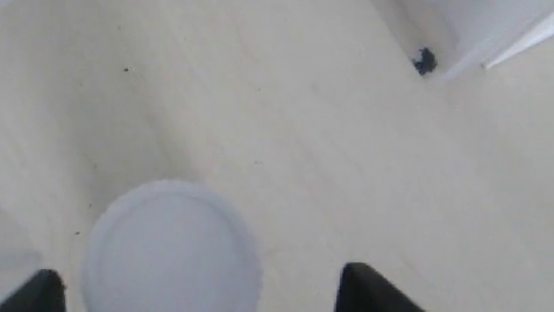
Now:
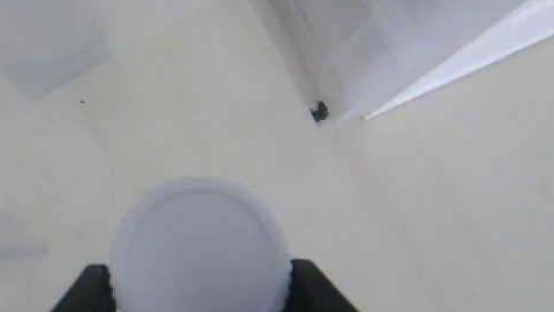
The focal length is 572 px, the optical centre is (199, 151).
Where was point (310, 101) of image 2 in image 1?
[411, 49]
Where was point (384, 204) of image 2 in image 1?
[518, 173]
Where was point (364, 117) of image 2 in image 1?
[485, 64]
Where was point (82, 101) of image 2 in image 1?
[130, 70]
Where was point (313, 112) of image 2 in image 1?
[417, 63]
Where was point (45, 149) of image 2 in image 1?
[91, 129]
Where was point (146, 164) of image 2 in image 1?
[210, 140]
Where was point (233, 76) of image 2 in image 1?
[311, 26]
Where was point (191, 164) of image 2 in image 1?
[265, 137]
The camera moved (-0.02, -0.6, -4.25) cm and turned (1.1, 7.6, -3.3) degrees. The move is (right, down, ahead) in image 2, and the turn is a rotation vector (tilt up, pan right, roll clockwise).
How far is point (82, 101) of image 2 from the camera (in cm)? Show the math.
Same point in image 1: (130, 70)
Lens distortion: small
Without the rotation = (130, 70) rotated by (-1.1, -7.6, 3.3) degrees = (56, 73)
Parallax in y = 73 - 101 = -28 px
Pixels from centre = 73 - 151 = -78 px
Depth = (focal length * move down - pixels from centre * move ahead) / parallax = (572 * (-0.6) - (-78) * (-4.25)) / (-28) = (-343.2 - 331.5) / (-28) = -674.7 / (-28) = 24.1 cm
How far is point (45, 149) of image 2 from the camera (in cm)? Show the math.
Same point in image 1: (91, 129)
Lens distortion: small
Without the rotation = (91, 129) rotated by (-1.1, -7.6, 3.3) degrees = (11, 131)
Parallax in x = 11 - 45 = -34 px
Pixels from centre = 11 - 199 = -188 px
Depth = (focal length * move right - pixels from centre * move ahead) / parallax = (572 * (-0.02) - (-188) * (-4.25)) / (-34) = (-11.44 - 799) / (-34) = -810.44 / (-34) = 23.8 cm
